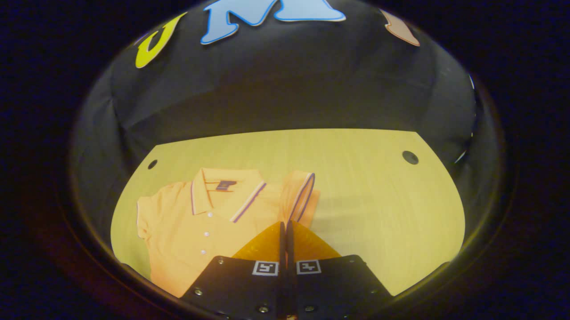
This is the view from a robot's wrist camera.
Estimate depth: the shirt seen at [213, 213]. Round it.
About 23 centimeters.
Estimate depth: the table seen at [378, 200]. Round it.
About 21 centimeters.
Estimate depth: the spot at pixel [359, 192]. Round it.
About 23 centimeters.
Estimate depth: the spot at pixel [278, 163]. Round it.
About 31 centimeters.
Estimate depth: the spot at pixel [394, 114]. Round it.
About 30 centimeters.
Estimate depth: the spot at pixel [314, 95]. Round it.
About 30 centimeters.
